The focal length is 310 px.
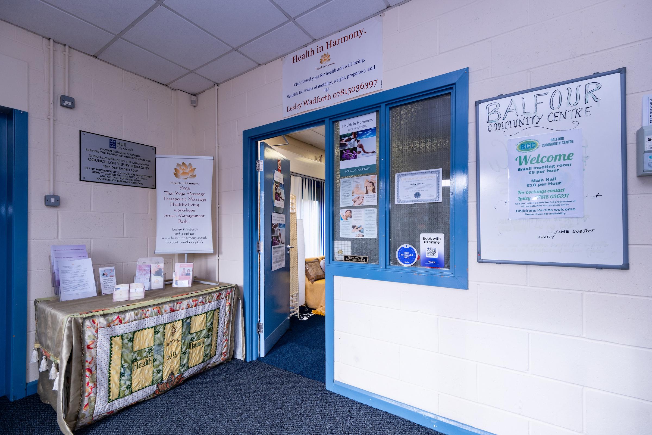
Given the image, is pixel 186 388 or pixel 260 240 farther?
pixel 260 240

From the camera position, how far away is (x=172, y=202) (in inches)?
110

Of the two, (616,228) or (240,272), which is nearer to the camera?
(616,228)

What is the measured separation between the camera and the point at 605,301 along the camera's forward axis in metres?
1.44

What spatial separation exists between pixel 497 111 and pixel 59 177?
3125mm

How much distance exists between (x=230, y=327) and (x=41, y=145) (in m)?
2.05

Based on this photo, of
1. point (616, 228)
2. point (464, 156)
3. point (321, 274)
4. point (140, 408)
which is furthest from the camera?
point (321, 274)

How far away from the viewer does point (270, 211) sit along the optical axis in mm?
3068

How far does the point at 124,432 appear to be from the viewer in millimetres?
1853

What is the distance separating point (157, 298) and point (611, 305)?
273 cm

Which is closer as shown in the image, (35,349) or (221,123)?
(35,349)

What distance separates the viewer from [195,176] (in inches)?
114

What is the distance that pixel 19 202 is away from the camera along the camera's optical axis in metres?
2.20

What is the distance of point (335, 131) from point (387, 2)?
89 centimetres

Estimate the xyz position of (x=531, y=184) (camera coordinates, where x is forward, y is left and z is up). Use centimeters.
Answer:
(159, -107, 17)

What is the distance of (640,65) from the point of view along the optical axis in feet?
4.55

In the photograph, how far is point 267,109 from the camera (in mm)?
2707

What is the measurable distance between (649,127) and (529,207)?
21.5 inches

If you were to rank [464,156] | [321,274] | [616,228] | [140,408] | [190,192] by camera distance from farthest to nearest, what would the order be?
[321,274], [190,192], [140,408], [464,156], [616,228]

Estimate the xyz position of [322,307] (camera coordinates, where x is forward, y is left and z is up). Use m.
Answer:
(4.51, 0.06, -1.32)

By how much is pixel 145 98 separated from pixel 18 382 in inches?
98.0

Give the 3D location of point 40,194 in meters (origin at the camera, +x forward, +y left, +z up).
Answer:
(2.30, 2.14, 0.17)

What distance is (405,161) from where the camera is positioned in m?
2.02
